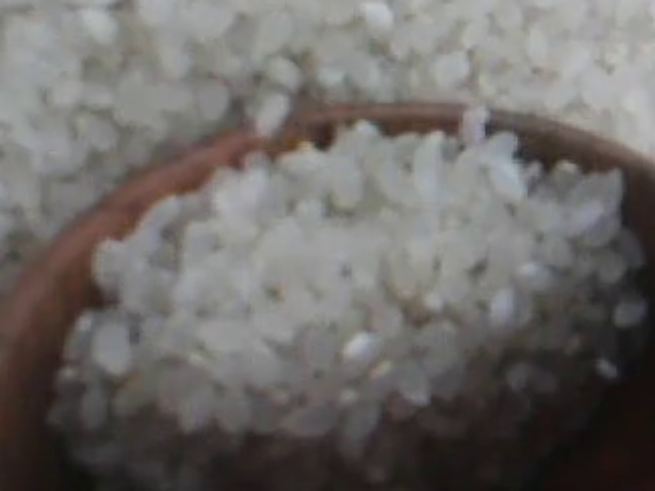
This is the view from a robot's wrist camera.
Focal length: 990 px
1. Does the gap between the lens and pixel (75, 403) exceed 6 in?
No
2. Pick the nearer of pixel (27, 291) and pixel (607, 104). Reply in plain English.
Going with pixel (27, 291).
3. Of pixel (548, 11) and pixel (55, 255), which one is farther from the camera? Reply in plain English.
Looks like pixel (548, 11).
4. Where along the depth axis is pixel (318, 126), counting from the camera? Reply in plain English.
Roughly 4.0 in from the viewpoint.
